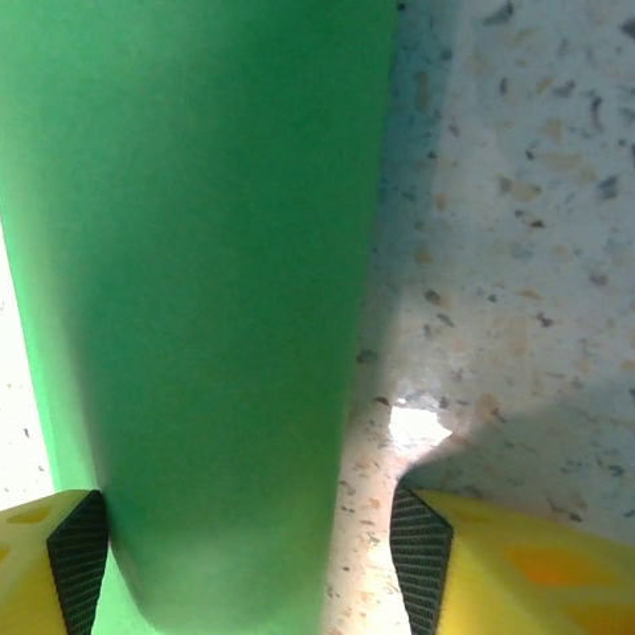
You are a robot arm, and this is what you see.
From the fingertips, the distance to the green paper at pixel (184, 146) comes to 0.06 m.
